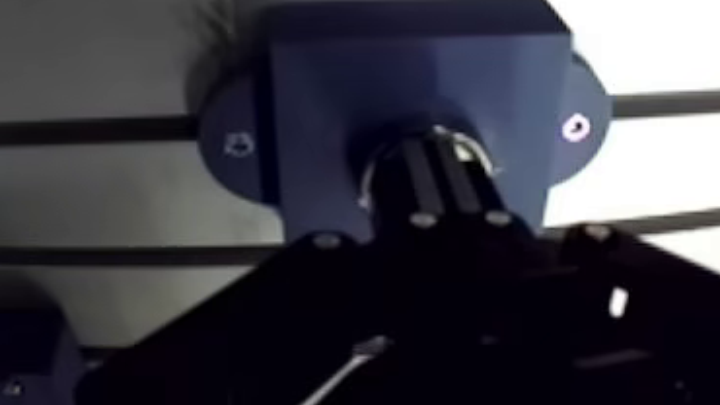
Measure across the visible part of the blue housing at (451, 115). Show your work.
Physical size ≈ 11.8 cm
Edge pixels: (198, 126), (611, 109)
Size in the image = √((611 - 198)² + (126 - 109)²) = 413 px
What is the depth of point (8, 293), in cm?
25.2
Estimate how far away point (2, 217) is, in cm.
23.2
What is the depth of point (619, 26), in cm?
20.0
